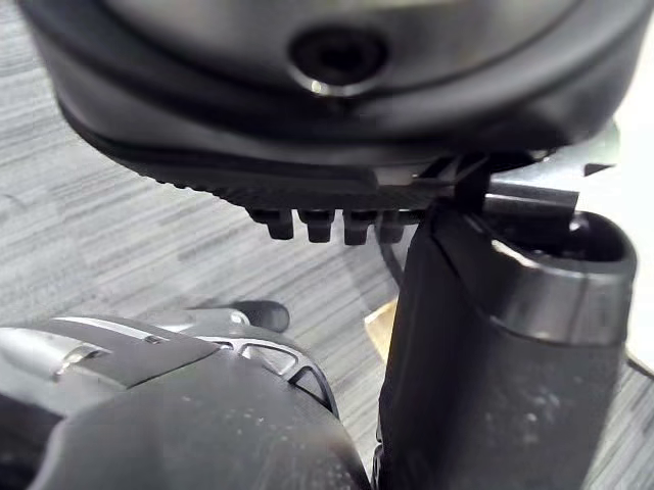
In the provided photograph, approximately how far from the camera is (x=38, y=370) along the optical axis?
10.9 centimetres

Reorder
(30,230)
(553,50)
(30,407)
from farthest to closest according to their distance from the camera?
(30,230) → (30,407) → (553,50)

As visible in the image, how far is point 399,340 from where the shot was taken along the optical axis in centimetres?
6.5

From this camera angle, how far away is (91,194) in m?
0.531

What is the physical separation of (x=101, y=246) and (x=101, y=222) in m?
0.043

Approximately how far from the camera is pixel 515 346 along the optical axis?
0.135ft

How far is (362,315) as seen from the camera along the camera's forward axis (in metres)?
0.659

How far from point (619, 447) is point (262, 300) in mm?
1054

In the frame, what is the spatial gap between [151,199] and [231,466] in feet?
2.007

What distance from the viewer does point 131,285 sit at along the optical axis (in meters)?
0.537

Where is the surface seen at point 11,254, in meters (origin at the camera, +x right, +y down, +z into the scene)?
(-0.541, -0.016, 0.492)

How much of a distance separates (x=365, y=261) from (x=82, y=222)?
0.527m

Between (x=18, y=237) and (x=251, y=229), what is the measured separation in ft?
1.226

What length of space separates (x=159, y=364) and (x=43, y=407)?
3.2cm

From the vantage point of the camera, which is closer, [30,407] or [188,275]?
[30,407]

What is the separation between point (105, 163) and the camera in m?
0.542

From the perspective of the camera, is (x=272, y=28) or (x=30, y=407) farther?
(x=30, y=407)

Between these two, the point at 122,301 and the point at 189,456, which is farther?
the point at 122,301

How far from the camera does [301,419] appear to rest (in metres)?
0.090

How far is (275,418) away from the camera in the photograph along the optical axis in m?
0.084

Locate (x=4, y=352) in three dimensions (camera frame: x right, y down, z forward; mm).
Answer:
(-135, 36, 119)

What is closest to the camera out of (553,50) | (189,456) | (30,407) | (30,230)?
(553,50)

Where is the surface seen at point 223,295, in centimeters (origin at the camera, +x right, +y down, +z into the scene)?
(-22.2, 6.1, 57.8)
